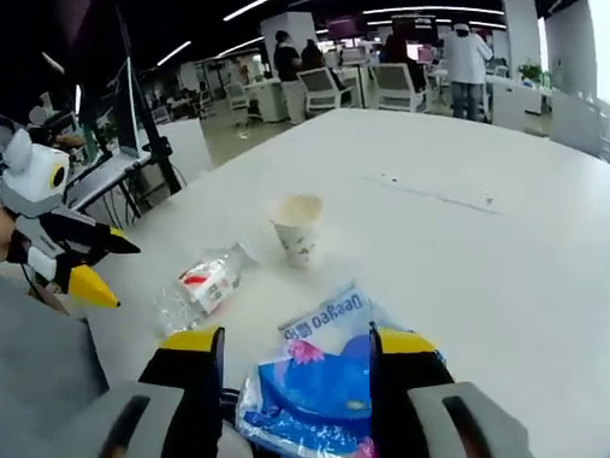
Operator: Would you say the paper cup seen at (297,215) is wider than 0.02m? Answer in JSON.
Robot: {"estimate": true}
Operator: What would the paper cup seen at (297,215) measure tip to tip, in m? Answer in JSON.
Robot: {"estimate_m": 0.095}
